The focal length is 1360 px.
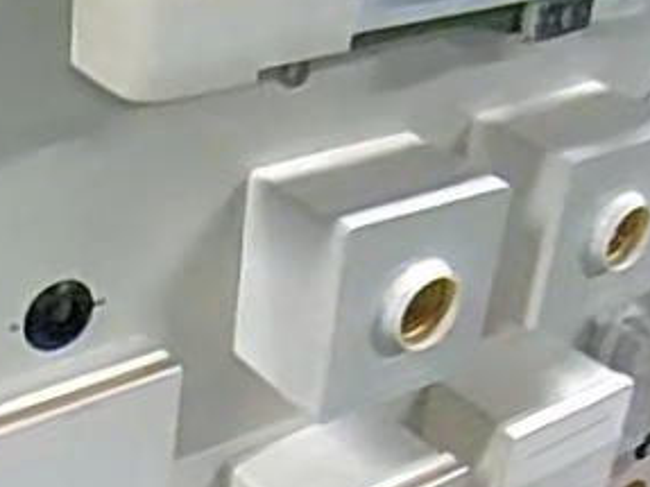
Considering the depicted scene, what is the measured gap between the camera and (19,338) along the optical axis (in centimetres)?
47.4

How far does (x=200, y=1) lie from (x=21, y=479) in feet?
0.653

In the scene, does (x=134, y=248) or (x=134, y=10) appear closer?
(x=134, y=10)

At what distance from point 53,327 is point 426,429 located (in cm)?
22.6

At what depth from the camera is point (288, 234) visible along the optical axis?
503 millimetres

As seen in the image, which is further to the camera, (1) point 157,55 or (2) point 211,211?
(2) point 211,211

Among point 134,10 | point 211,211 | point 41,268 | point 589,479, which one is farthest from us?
point 589,479

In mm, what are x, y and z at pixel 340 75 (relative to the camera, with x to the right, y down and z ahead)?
(6, -63, 515)

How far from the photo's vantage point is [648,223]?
59.9cm

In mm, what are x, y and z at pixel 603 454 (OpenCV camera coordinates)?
(141, 106, 682)

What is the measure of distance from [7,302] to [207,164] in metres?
0.088

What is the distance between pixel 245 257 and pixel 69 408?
0.296ft

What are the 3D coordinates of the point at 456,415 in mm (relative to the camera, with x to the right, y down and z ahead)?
(61, 80, 634)

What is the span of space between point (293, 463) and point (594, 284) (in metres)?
0.157

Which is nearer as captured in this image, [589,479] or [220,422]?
[220,422]

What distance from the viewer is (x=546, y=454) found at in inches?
25.36

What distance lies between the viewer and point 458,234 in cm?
51.9

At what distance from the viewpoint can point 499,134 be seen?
0.576 meters

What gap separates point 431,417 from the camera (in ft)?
2.116

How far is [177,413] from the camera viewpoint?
0.524m

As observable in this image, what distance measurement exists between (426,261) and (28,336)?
14.8cm

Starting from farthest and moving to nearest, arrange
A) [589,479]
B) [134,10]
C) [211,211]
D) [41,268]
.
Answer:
1. [589,479]
2. [211,211]
3. [41,268]
4. [134,10]

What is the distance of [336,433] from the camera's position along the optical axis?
1.951 feet
